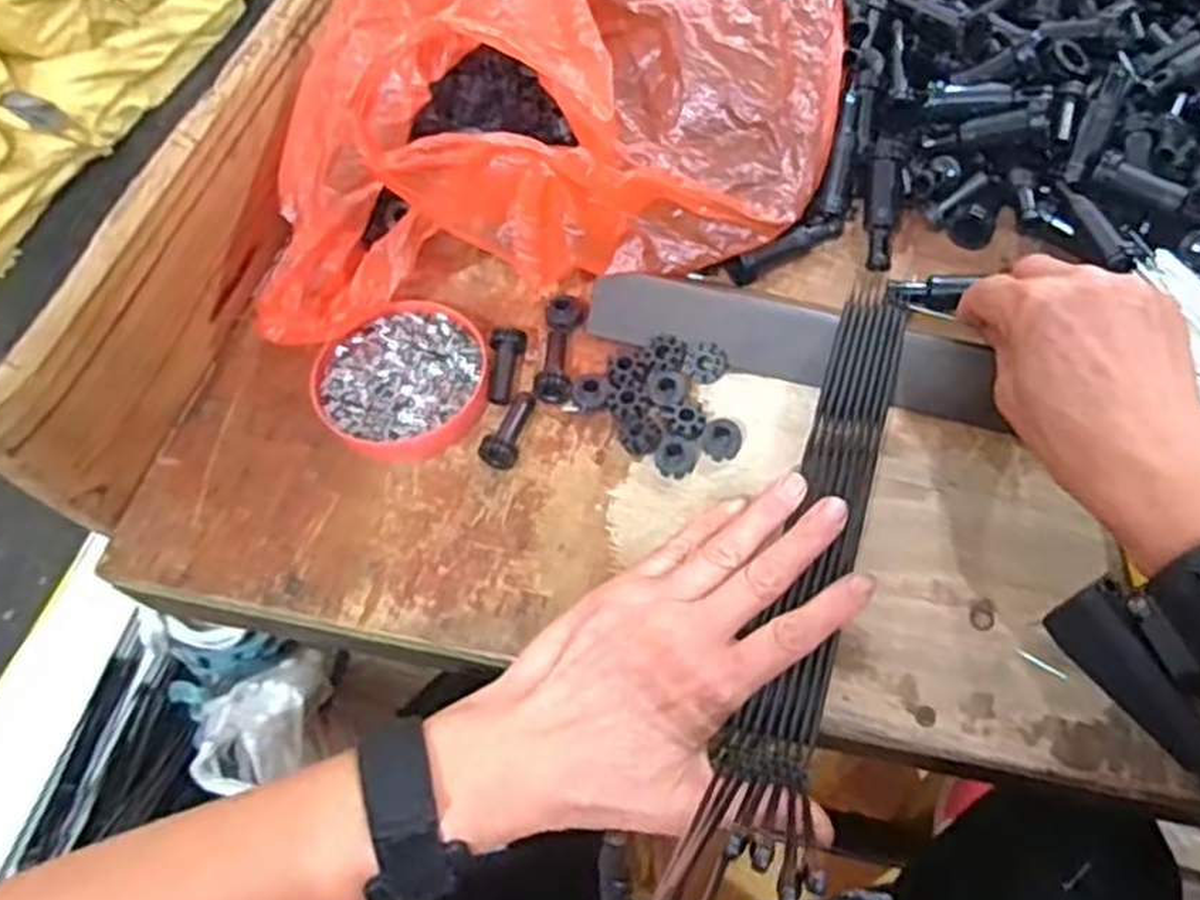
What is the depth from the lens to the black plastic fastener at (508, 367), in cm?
43.7
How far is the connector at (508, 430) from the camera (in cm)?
41.7
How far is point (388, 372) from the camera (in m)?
0.418
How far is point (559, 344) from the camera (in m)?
0.433
